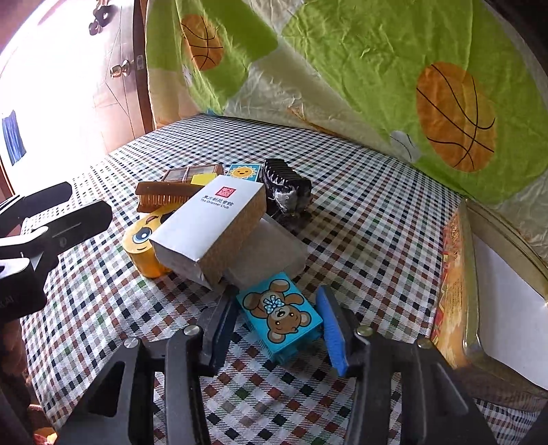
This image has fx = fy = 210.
how far away is the checked tablecloth at x=360, y=212 from the brown bear at x=282, y=317
Answer in a sentence.
Answer: The Euclidean distance from the brown bear at x=282, y=317 to the checked tablecloth at x=360, y=212 measures 6.1 in.
How far into the scene is the brown bear at x=282, y=317, counting from the camera? Answer in a sentence.
Answer: The range from the camera to the brown bear at x=282, y=317 is 4.0 in.
farther from camera: the checked tablecloth at x=360, y=212 or point x=151, y=95? Answer in a sentence.
Answer: Of the checked tablecloth at x=360, y=212 and point x=151, y=95, the more distant from the viewpoint is point x=151, y=95.
hey which is further back, point x=100, y=269 or point x=137, y=104
Answer in a sentence.
Answer: Comparing how far point x=100, y=269 and point x=137, y=104 are from the camera, the farther is point x=137, y=104.
Which sits further from the lens, point x=234, y=181 or point x=311, y=353? Answer in a sentence.
Answer: Of point x=311, y=353 and point x=234, y=181, the one sitting further away is point x=234, y=181.
How far is point x=407, y=140 from point x=151, y=95? Answer in a sentence.
Answer: From point x=407, y=140 to point x=151, y=95 it is 25.5 in.
At what distance from the camera does point x=309, y=404 appear? Answer in a sentence.
Answer: The estimated depth of point x=309, y=404 from the camera is 3.6 in.
